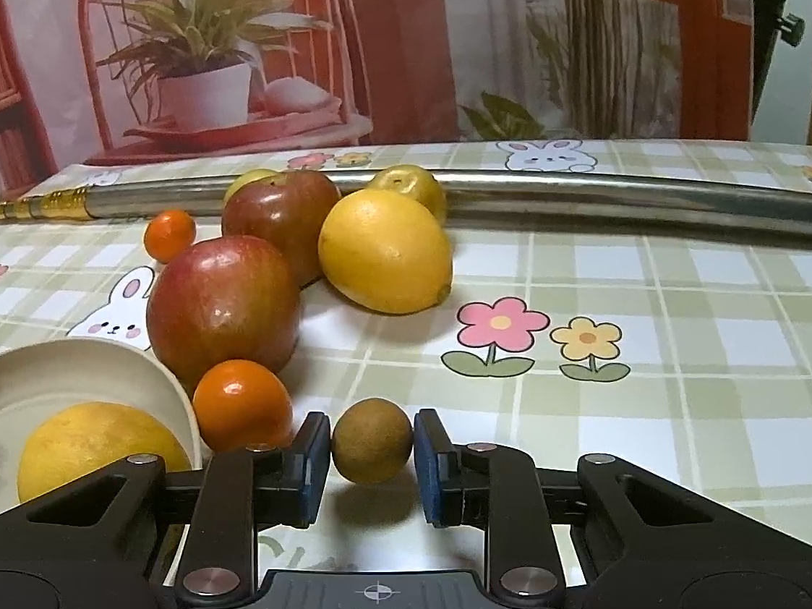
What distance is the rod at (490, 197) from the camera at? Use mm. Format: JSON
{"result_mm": 304}

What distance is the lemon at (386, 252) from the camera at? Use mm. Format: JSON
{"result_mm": 228}

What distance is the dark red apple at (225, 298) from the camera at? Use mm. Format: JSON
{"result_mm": 203}

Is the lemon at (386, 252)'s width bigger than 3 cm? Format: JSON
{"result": true}

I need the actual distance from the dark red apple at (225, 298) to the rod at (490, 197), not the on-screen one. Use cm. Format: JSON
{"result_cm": 17.1}

